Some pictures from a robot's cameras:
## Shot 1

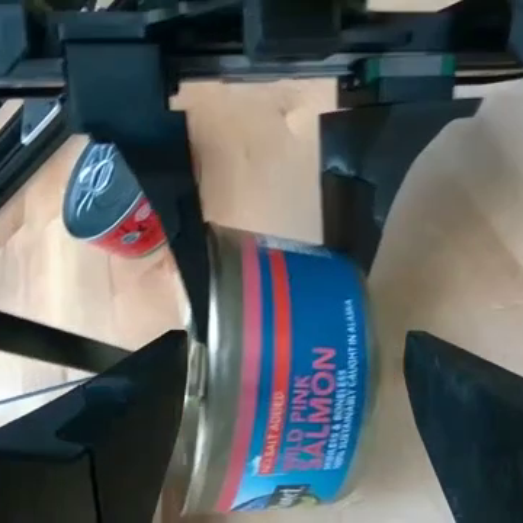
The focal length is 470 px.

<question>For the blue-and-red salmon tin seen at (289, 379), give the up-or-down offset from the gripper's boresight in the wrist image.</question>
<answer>Move 0.007m down.</answer>
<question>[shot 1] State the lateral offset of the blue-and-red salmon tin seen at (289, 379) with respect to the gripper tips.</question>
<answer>Looks like 0.003m left.</answer>
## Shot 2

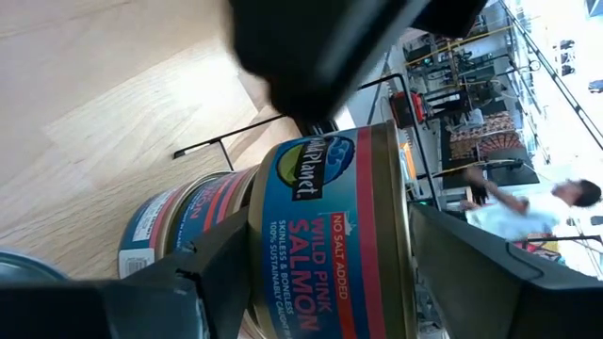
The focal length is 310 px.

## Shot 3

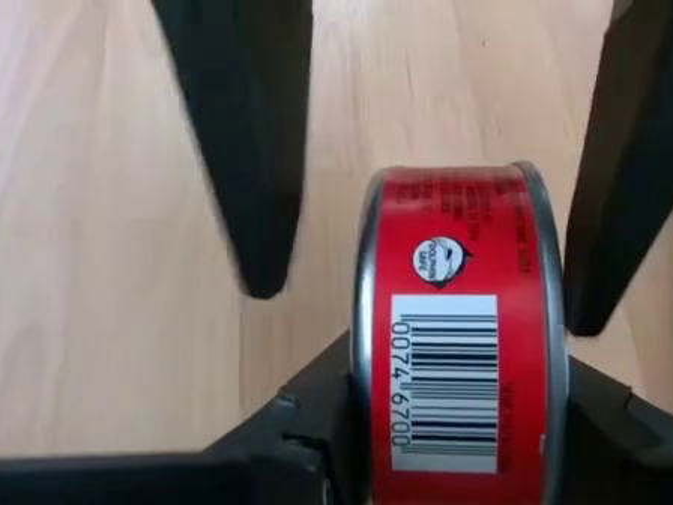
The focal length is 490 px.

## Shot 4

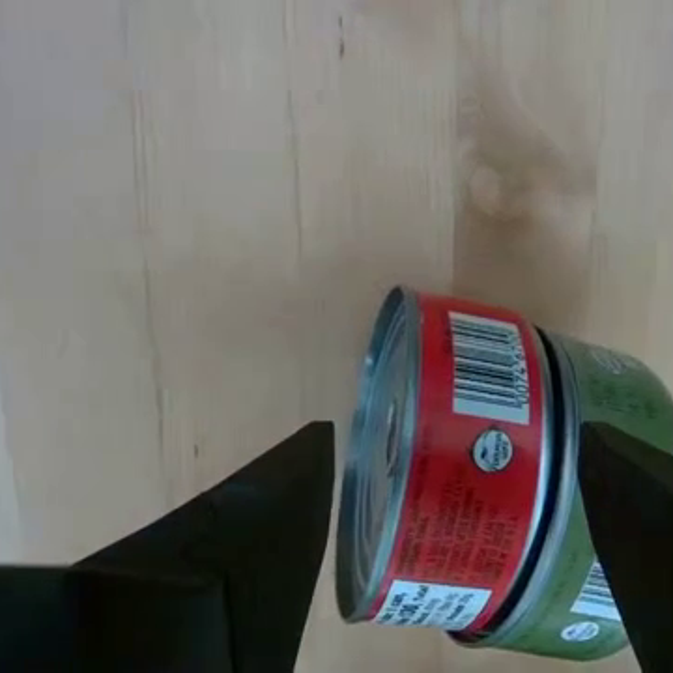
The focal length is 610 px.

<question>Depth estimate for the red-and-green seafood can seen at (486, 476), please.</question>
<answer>Maybe 0.116m.</answer>
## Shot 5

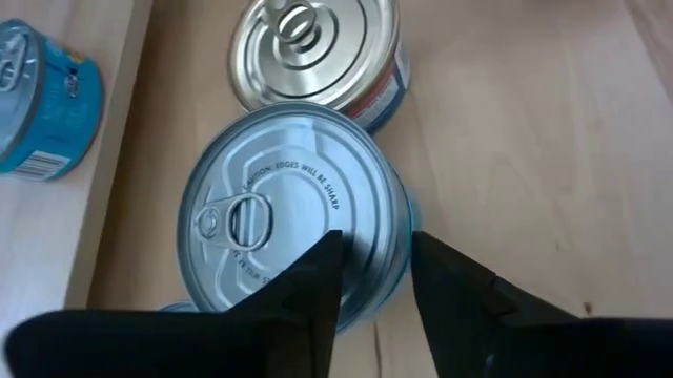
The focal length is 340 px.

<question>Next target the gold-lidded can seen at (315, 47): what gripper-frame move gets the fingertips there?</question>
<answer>Go 0.020m left, 0.063m up and 0.048m forward.</answer>
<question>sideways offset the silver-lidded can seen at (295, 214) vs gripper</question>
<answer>From here, 0.025m left.</answer>
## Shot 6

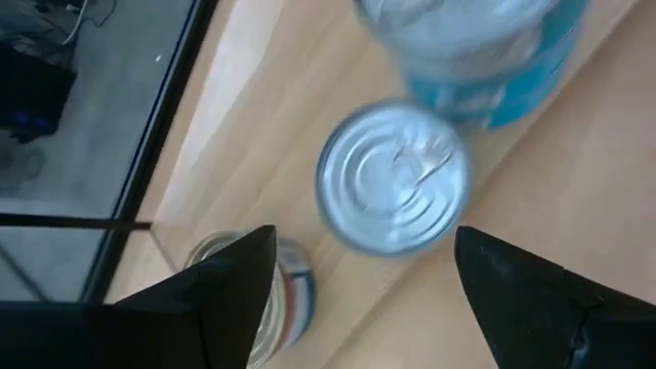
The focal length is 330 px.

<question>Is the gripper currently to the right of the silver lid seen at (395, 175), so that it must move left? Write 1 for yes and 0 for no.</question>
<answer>0</answer>
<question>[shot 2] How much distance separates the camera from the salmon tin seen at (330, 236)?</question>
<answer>I'd say 0.087m.</answer>
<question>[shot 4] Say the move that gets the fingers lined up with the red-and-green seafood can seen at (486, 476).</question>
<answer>I'd say 0.005m right and 0.008m down.</answer>
